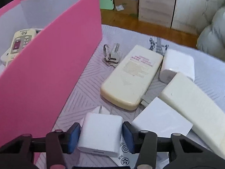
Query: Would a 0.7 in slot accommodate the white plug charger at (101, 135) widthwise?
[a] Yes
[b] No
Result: [b]
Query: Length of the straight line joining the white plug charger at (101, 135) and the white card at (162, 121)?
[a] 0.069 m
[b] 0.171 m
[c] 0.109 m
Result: [a]
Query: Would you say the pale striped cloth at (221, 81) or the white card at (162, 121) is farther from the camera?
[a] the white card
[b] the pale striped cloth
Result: [b]
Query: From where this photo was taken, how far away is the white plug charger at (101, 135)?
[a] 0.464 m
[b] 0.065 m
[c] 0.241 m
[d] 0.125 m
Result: [d]
